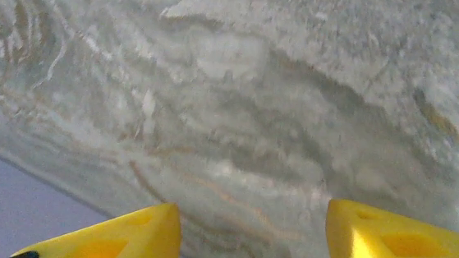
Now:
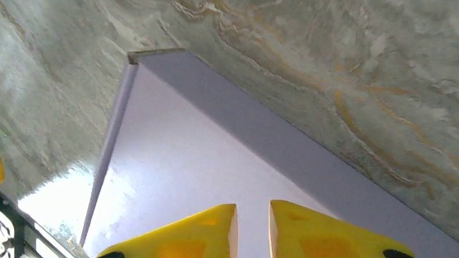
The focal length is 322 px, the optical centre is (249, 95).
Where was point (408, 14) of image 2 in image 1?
[161, 65]
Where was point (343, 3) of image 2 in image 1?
[103, 66]
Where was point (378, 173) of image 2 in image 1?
[199, 243]
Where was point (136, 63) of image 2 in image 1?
out of view
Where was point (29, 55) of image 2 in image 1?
out of view
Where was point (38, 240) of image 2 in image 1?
out of view
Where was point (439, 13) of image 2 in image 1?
[187, 58]
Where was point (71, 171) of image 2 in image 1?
out of view
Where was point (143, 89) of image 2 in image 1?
out of view
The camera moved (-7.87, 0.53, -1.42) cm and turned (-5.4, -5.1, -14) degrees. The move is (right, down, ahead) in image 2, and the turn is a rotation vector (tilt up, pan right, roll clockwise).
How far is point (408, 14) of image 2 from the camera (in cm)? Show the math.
Same point in image 1: (161, 65)
Lens distortion: small
With the camera's turn undone = (161, 65) rotated by (5.4, 5.1, 14) degrees = (203, 18)
Parallax in x = 203 - 408 = -205 px
Pixels from centre = 203 - 249 = -46 px
Depth = (focal length * move right - pixels from centre * move ahead) / parallax = (322 * (-7.87) - (-46) * (-1.42)) / (-205) = (-2534.14 - 65.32) / (-205) = -2599.46 / (-205) = 12.7 cm
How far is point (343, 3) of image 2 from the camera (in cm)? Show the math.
Same point in image 1: (103, 66)
Lens distortion: small
With the camera's turn undone = (103, 66) rotated by (5.4, 5.1, 14) degrees = (148, 6)
Parallax in x = 148 - 343 = -195 px
Pixels from centre = 148 - 249 = -101 px
Depth = (focal length * move right - pixels from centre * move ahead) / parallax = (322 * (-7.87) - (-101) * (-1.42)) / (-195) = (-2534.14 - 143.42) / (-195) = -2677.56 / (-195) = 13.7 cm
